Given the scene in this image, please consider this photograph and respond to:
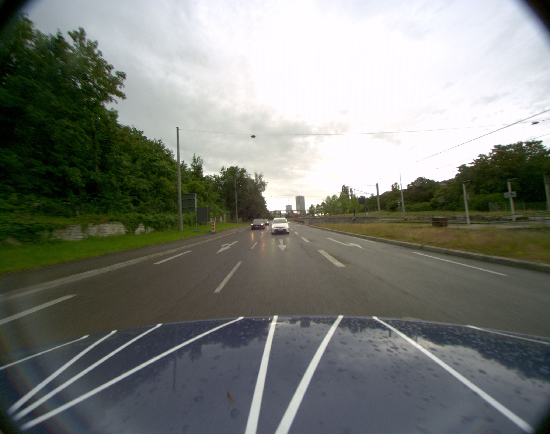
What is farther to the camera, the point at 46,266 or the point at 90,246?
the point at 90,246

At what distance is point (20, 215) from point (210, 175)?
45.1 m

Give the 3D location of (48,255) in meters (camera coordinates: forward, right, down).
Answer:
(7.91, -9.34, 1.50)

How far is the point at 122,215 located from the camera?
16277 mm

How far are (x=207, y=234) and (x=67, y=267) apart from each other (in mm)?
12891

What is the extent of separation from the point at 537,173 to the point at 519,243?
186 feet

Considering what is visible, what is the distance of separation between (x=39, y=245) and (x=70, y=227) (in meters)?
1.78

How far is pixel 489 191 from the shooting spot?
4367 centimetres

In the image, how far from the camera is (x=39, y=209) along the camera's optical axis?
1195 cm

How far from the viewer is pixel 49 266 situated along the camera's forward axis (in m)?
6.89

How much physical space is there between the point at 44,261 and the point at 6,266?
0.83m

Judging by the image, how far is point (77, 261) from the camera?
25.5 ft

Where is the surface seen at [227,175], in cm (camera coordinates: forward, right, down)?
(5093, -1280, -1146)

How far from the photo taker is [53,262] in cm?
727

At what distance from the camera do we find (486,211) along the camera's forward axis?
40356mm

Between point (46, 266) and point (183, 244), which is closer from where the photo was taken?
point (46, 266)

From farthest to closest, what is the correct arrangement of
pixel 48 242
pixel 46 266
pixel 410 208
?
pixel 410 208, pixel 48 242, pixel 46 266

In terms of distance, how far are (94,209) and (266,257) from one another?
570 inches

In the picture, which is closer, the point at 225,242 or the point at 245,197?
the point at 225,242

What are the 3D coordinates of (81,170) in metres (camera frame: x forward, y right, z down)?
(13.91, -14.01, -3.51)

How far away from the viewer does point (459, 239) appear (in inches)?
314

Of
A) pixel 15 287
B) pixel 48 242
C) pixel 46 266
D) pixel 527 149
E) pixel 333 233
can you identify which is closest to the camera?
pixel 15 287

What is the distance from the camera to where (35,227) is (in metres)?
9.38
